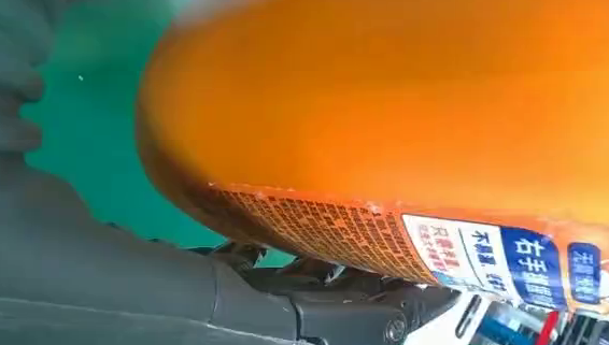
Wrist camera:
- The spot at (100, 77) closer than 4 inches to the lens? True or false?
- false
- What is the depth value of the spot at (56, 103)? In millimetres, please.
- ~248 millimetres
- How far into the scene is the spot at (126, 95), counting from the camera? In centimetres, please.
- ~27.5 centimetres
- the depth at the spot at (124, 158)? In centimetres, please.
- ~28.8 centimetres
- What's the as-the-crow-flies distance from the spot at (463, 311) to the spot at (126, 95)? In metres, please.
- ~0.990 metres
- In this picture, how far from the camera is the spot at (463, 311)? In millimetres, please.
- ~1059 millimetres
